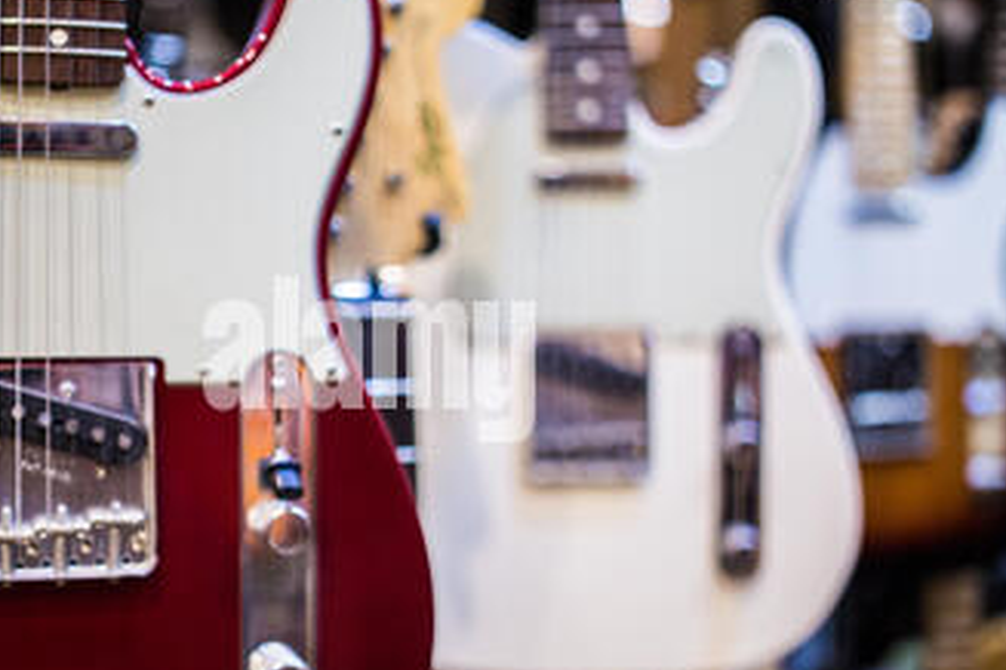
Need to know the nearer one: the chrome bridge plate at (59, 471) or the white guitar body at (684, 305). The chrome bridge plate, by the look of it.
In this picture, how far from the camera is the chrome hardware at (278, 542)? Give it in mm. It's about 848 mm away.
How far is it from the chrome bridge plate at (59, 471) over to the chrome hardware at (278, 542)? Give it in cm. The distance is about 10.5 cm.
